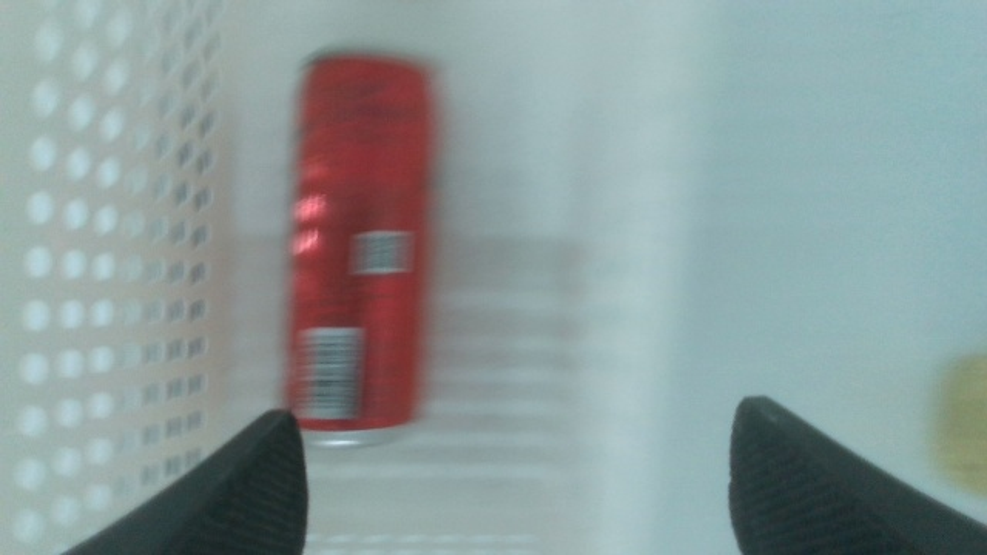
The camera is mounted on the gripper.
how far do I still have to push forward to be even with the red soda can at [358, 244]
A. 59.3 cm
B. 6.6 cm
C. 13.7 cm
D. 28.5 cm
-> C.
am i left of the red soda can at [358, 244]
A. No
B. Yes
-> A.
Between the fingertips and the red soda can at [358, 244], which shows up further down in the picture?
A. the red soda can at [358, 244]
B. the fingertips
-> B.
